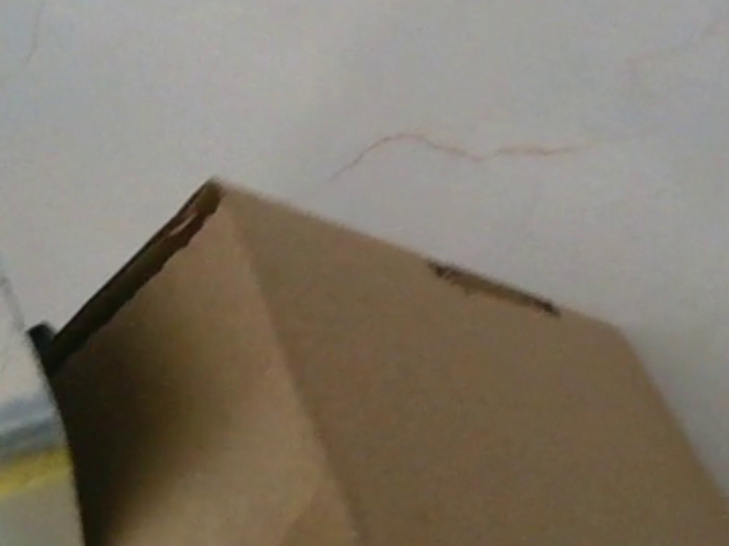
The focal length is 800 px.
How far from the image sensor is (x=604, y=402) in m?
0.179

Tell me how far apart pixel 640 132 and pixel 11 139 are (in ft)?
1.021

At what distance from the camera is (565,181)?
0.244m

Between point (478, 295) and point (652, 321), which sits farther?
point (652, 321)

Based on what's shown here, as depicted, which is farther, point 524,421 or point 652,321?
point 652,321

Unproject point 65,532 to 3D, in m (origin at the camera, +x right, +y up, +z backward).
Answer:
(-0.038, -0.033, -0.099)

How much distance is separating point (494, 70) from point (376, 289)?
156mm

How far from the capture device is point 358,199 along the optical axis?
28.5 centimetres

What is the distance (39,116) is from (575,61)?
0.268 m

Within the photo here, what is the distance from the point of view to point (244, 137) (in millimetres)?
319

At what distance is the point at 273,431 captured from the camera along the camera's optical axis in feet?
0.312

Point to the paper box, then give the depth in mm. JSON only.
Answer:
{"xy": [443, 435], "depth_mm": 114}

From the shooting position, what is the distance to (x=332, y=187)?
0.959 feet

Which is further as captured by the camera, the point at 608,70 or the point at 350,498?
the point at 608,70

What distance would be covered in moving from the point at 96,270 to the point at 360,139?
0.145 metres

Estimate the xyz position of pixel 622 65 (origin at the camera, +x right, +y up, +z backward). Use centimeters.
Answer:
(7.6, 6.1, -23.9)

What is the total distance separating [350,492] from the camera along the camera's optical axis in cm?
9.0

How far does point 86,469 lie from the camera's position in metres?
0.117
